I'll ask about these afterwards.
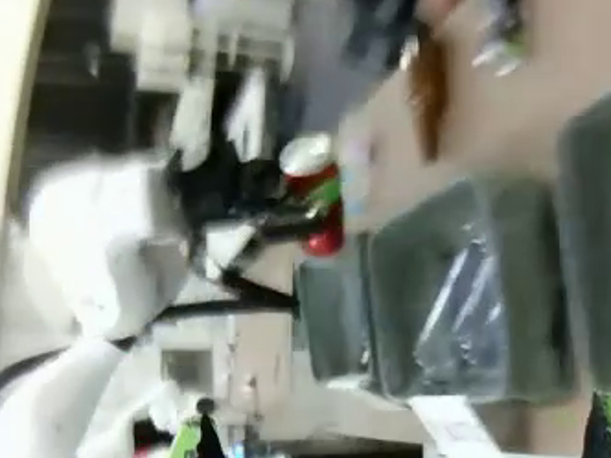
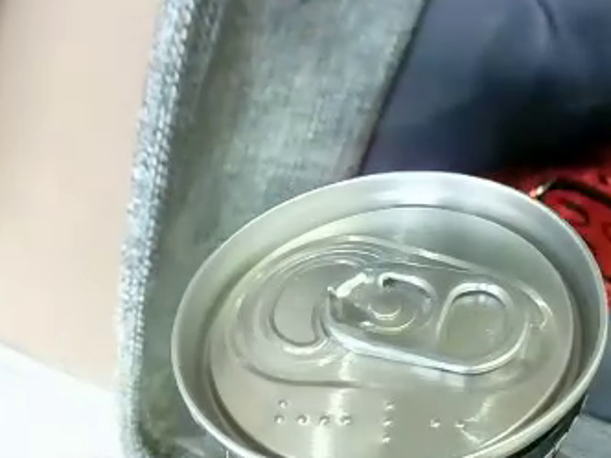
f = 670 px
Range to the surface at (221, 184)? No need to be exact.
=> 19 cm
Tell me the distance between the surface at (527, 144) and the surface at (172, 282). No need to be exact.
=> 11 cm
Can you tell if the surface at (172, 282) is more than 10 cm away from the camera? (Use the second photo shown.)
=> yes
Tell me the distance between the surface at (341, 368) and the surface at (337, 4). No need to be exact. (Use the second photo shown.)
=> 11 cm
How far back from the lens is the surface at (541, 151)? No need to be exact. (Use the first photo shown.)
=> 67 cm
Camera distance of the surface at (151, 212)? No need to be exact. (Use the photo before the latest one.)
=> 60 cm
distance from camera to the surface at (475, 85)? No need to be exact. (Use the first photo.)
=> 82 cm
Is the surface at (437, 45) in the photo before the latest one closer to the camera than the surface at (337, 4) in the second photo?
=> no
